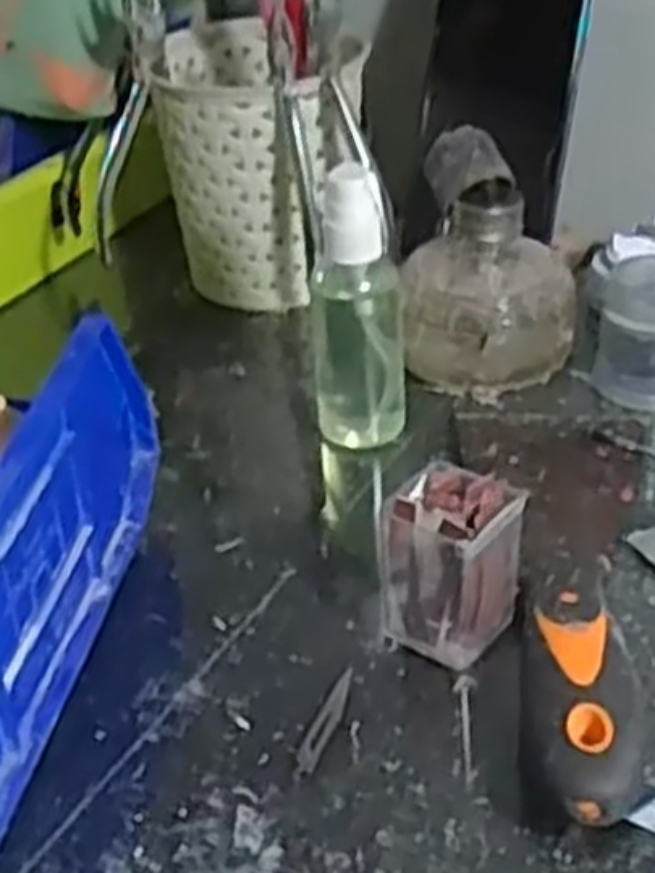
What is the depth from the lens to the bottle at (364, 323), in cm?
47.2
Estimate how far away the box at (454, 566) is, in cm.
38.9
